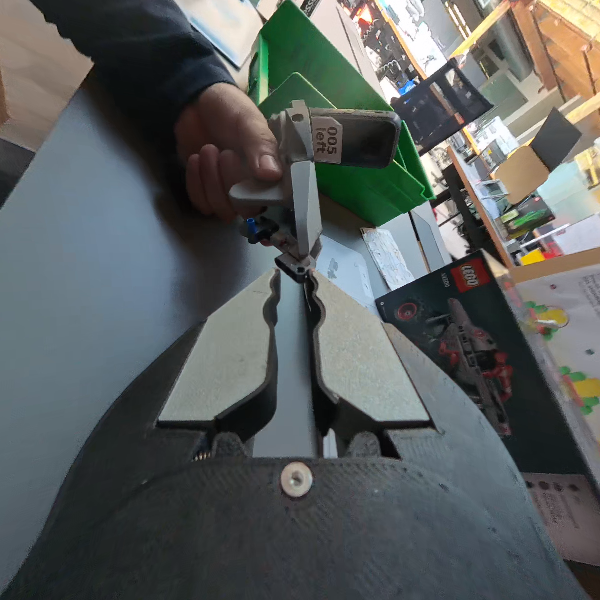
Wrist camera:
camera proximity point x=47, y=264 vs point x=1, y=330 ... point x=1, y=330
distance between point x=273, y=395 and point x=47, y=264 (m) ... 0.173
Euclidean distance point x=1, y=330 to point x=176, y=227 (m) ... 0.128
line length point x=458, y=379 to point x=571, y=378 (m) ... 0.169
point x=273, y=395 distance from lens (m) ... 0.078
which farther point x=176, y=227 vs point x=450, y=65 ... point x=450, y=65
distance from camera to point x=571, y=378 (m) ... 0.326
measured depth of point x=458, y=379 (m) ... 0.277
